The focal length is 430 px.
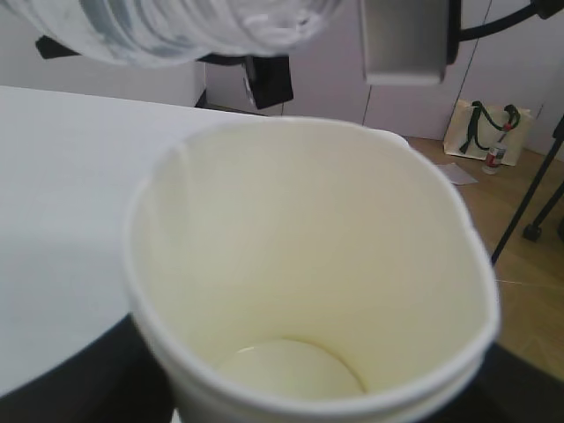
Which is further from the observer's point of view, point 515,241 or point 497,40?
point 497,40

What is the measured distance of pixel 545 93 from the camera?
2.00 meters

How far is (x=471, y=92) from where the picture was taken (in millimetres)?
1999

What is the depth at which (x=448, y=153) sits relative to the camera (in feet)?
6.69

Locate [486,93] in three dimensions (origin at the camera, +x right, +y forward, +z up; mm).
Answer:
(937, 2002, 473)

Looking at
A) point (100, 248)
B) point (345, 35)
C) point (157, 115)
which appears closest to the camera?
point (100, 248)

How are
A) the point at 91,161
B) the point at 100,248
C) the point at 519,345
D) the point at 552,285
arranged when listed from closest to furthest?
the point at 100,248
the point at 91,161
the point at 519,345
the point at 552,285

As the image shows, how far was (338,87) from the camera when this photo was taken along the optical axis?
199.6 centimetres

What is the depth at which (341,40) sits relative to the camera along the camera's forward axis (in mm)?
1878

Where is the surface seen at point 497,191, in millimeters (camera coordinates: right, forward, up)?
(878, 1781, 22)

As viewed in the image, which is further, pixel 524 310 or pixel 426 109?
pixel 426 109

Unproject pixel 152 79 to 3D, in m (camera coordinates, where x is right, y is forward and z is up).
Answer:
(-0.391, 1.317, 0.355)

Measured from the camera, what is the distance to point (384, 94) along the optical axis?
2.01m

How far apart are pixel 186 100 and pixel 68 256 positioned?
1.57 meters

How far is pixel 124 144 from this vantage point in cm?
41.4

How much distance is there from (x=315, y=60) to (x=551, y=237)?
45.64 inches

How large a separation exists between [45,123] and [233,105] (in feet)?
5.85

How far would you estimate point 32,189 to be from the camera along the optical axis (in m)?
0.34

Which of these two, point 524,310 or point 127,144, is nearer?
point 127,144

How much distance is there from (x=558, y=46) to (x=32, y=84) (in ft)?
6.66

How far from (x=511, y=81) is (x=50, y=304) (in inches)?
84.81

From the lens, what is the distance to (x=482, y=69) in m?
1.94

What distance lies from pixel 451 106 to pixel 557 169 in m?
0.56
